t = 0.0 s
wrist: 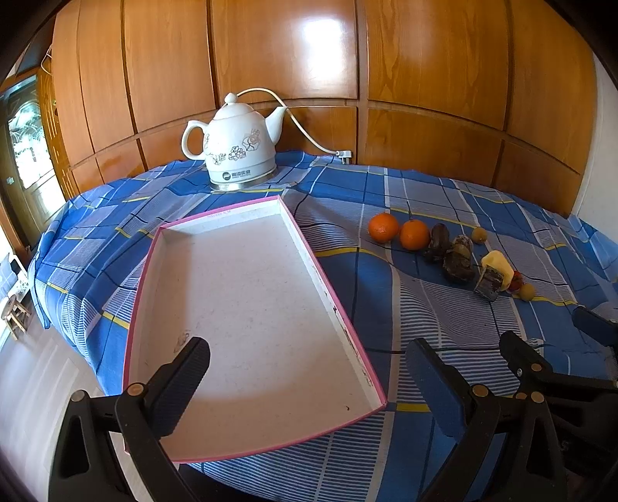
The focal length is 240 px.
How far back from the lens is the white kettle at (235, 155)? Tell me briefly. The white kettle at (235, 155) sits about 0.393 metres away.
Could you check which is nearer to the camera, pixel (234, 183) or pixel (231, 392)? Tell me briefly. It looks like pixel (231, 392) is nearer.
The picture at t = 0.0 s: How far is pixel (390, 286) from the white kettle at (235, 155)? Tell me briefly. Roughly 0.361 metres in a straight line.
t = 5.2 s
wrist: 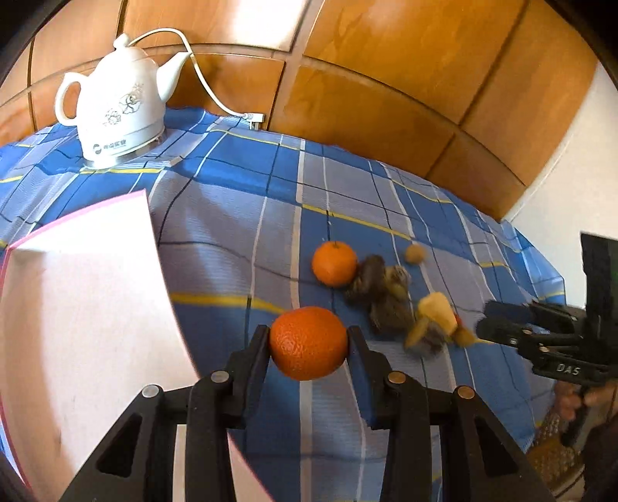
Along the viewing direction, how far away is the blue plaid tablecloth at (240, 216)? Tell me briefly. 0.238 metres.
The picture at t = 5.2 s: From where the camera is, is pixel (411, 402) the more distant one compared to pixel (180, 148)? no
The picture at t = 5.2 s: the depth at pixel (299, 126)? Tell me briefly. Maybe 0.417 metres.
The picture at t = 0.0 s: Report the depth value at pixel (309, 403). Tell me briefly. About 0.154 metres.
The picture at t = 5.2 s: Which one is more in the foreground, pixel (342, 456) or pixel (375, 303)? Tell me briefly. Pixel (342, 456) is closer to the camera.
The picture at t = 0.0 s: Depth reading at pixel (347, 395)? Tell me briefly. Approximately 0.156 metres.
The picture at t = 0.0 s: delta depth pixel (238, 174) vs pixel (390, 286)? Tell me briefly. 0.213 metres more distance.
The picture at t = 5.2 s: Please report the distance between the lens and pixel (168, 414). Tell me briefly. 0.062 metres, roughly.
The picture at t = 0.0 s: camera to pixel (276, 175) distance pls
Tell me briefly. Its depth is about 0.481 metres.
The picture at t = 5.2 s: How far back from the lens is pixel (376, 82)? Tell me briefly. 0.334 metres, roughly.
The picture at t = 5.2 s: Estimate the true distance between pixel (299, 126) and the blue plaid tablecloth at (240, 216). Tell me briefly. Best guess: 0.297 metres.
